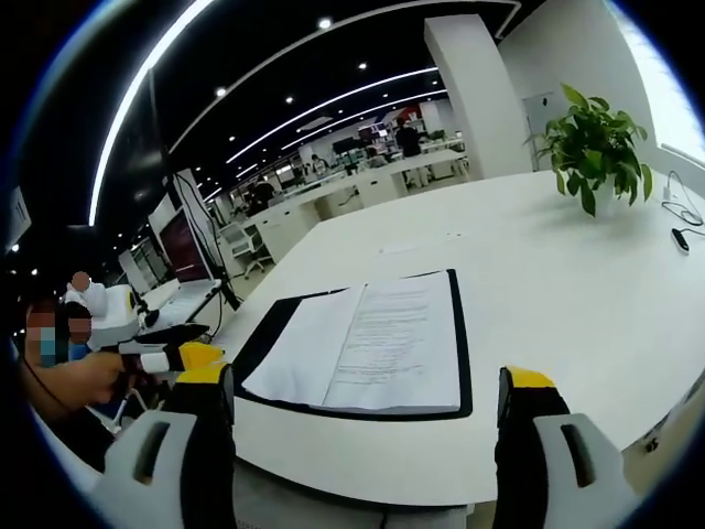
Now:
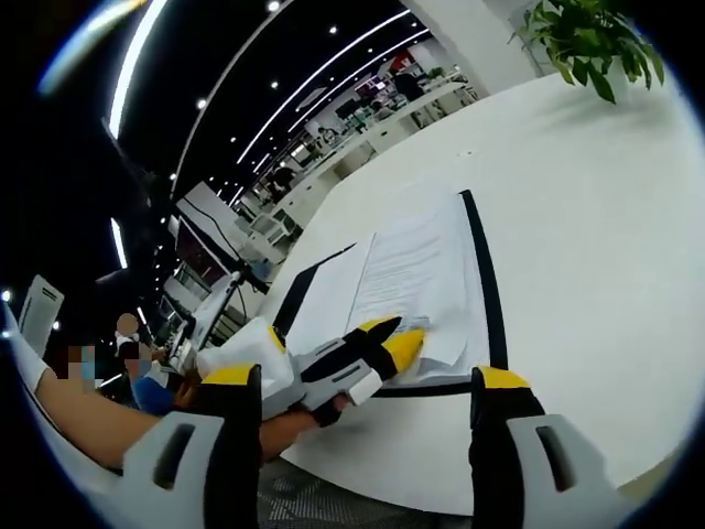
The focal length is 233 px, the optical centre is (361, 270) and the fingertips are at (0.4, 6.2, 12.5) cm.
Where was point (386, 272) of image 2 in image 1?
[376, 323]
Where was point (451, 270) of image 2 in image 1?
[435, 334]
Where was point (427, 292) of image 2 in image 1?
[414, 348]
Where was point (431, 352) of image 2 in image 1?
[414, 392]
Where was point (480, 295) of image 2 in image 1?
[455, 359]
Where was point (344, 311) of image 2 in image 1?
[334, 347]
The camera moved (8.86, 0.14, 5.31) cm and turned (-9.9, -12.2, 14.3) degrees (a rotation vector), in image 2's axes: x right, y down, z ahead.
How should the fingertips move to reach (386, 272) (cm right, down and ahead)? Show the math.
Same point in image 1: (376, 323)
Lens distortion: small
Corrected for the turn = (376, 323) rotated by (9.9, 12.2, -14.3) degrees = (434, 272)
Parallax in x = 434 - 386 = 48 px
Pixels from centre = 434 - 361 = 73 px
Depth = (focal length * move right - pixels from centre * move ahead) / parallax = (233 * 8.86 - 73 * 5.31) / 48 = (2064.38 - 387.63) / 48 = 1676.75 / 48 = 34.9 cm
Right of the camera = (x - centre x) * depth / focal length = (386 - 361) * 34.9 / 233 = 3.7 cm
Down from the camera = (y - centre y) * depth / focal length = (272 - 270) * 34.9 / 233 = 0.3 cm
Offset = (right, down, depth) - fingertips = (3.7, 0.3, 34.9) - (0.4, 6.2, 12.5) = (3.3, -5.9, 22.4) cm
If I closed now, would that point be between the fingertips? no
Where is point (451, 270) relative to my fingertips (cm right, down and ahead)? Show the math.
Same point in image 1: (435, 334)
Lens distortion: small
Corrected for the turn = (435, 334) rotated by (9.9, 12.2, -14.3) degrees = (501, 269)
Parallax in x = 501 - 451 = 50 px
Pixels from centre = 501 - 361 = 140 px
Depth = (focal length * move right - pixels from centre * move ahead) / parallax = (233 * 8.86 - 140 * 5.31) / 50 = (2064.38 - 743.4) / 50 = 1320.98 / 50 = 26.4 cm
Right of the camera ≈ 10.7 cm
Down from the camera ≈ 0.0 cm
Offset = (right, down, depth) - fingertips = (10.7, 0.0, 26.4) - (0.4, 6.2, 12.5) = (10.3, -6.2, 13.9) cm
If I closed now, would that point be between the fingertips? no
